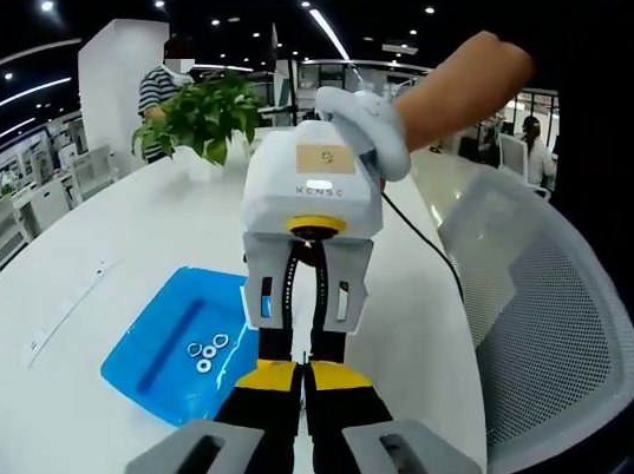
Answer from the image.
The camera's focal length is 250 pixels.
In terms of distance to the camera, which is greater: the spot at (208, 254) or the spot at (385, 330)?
the spot at (208, 254)
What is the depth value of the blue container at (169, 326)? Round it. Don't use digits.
twenty-four centimetres
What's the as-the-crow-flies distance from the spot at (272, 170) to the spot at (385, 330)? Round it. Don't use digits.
twenty-three centimetres
